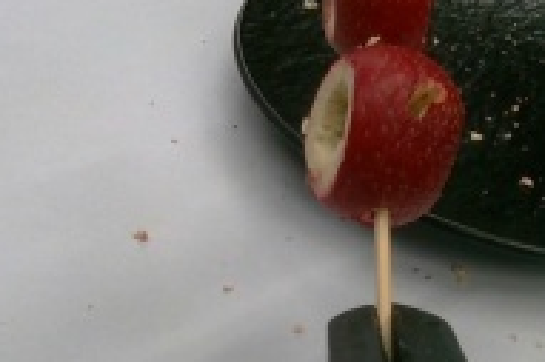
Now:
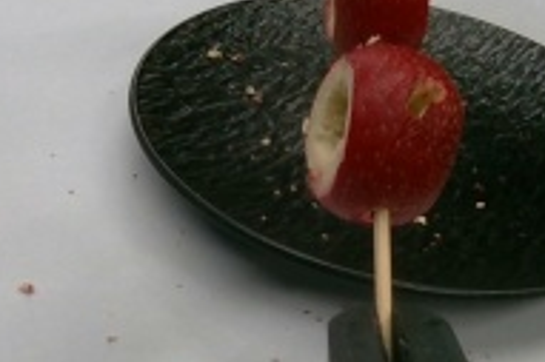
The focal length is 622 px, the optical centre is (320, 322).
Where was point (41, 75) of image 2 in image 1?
[132, 21]
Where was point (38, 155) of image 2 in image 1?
[138, 102]
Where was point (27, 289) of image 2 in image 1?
[141, 236]
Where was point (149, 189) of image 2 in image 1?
[250, 141]
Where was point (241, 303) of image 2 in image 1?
[350, 259]
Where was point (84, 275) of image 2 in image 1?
[194, 224]
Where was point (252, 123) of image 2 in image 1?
hidden
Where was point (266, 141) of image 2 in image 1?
hidden
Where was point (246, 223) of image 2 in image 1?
hidden
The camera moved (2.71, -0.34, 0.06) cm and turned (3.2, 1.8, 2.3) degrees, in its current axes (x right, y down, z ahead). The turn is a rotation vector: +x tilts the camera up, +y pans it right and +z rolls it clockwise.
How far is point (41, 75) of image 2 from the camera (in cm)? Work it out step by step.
Same point in image 1: (132, 21)
Lens distortion: small
Corrected for the turn = (132, 21) rotated by (-3.2, -1.8, -2.3) degrees = (104, 68)
Shift in x = 104 - 41 = 63 px
Pixels from centre = 104 - 320 = -216 px
Depth = (focal length * move right - pixels from centre * move ahead) / shift = (622 * 2.71 - (-216) * 0.06) / 63 = (1685.62 - (-12.96)) / 63 = 1698.58 / 63 = 27.0 cm
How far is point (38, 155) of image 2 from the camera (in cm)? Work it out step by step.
Same point in image 1: (138, 102)
Lens distortion: small
Corrected for the turn = (138, 102) rotated by (-3.2, -1.8, -2.3) degrees = (112, 146)
Shift in x = 112 - 38 = 74 px
Pixels from centre = 112 - 320 = -208 px
Depth = (focal length * move right - pixels from centre * move ahead) / shift = (622 * 2.71 - (-208) * 0.06) / 74 = (1685.62 - (-12.48)) / 74 = 1698.1 / 74 = 22.9 cm
